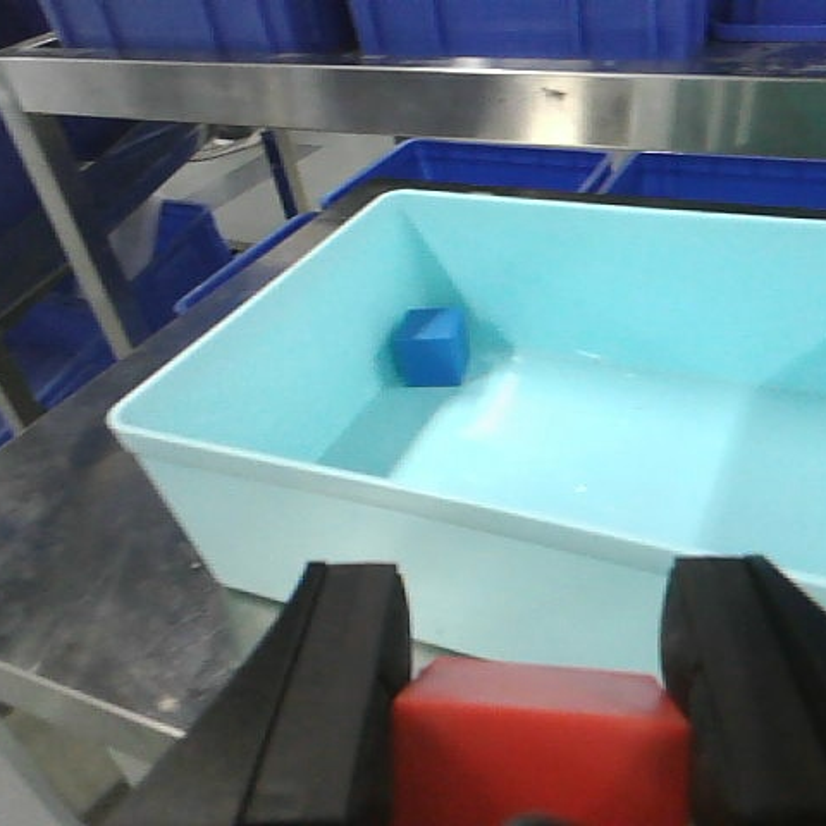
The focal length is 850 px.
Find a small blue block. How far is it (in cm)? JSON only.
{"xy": [432, 345], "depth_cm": 49.4}
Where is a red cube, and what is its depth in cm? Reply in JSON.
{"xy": [542, 739], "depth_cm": 9.5}
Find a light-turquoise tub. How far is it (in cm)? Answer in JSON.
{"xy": [499, 561], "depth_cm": 30.5}
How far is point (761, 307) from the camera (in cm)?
46.0
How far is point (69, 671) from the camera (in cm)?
37.1
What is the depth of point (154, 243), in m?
1.66
